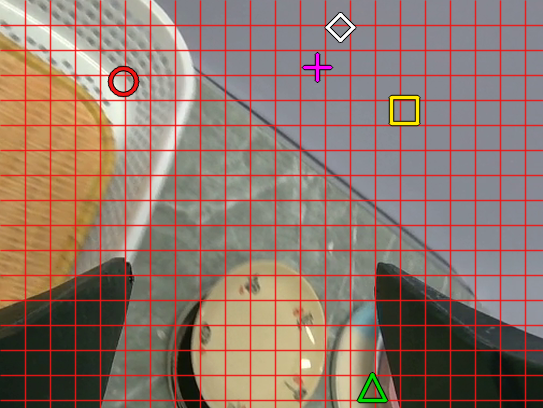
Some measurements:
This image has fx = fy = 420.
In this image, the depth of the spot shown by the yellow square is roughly 46.1 cm.
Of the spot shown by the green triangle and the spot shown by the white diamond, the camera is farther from the spot shown by the green triangle.
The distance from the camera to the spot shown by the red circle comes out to 39.9 cm.
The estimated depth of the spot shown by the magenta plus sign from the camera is 44.4 cm.
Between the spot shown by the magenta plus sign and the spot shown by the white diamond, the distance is 5.5 cm.
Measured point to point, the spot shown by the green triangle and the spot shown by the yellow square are 32.9 cm apart.
